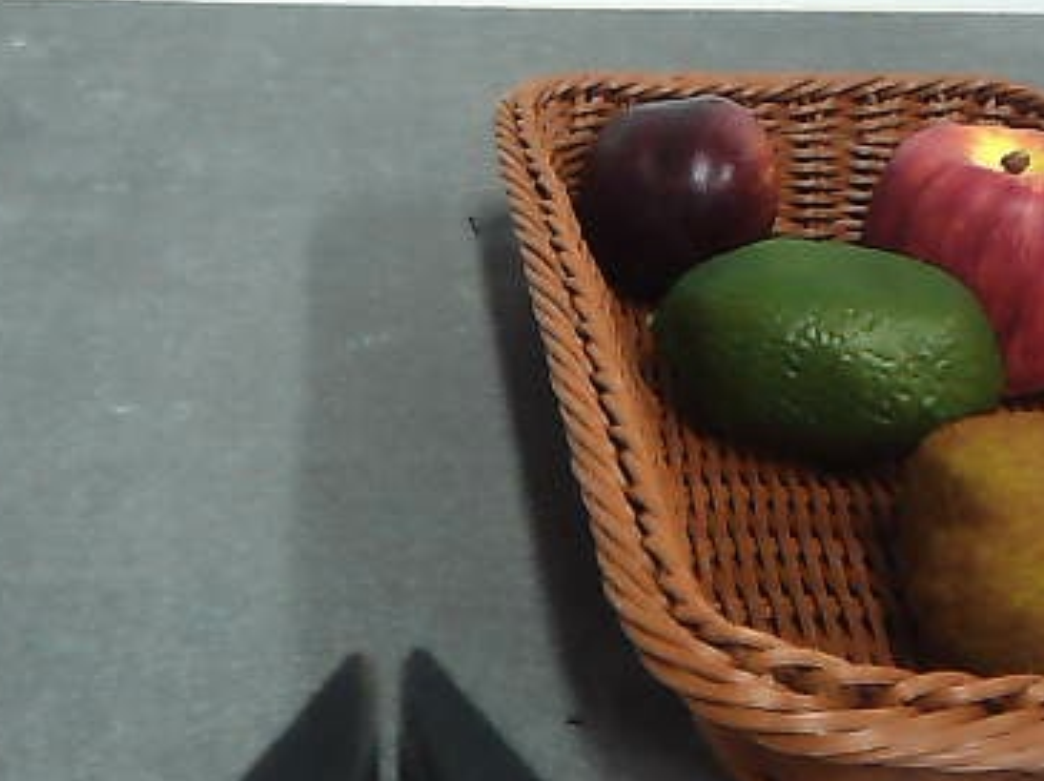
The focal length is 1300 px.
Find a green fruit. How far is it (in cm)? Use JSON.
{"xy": [825, 341], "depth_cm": 31.7}
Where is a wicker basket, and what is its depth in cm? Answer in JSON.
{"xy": [802, 693], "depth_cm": 21.7}
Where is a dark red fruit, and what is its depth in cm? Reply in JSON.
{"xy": [679, 184], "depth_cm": 38.5}
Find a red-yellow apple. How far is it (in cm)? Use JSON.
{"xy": [1011, 236], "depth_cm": 33.7}
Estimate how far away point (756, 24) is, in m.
0.693
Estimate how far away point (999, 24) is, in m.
0.703
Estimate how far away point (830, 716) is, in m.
0.215
